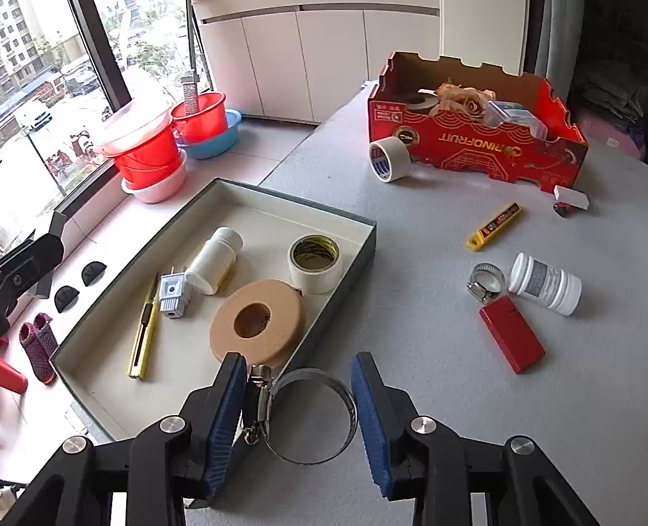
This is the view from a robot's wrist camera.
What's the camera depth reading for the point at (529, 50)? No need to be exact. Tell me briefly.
It's about 704 mm away.
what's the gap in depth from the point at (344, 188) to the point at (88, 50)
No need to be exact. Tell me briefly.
Just about 579 mm.
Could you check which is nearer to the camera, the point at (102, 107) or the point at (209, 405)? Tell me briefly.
The point at (209, 405), by the look of it.
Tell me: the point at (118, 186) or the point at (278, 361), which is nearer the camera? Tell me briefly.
The point at (278, 361) is closer.
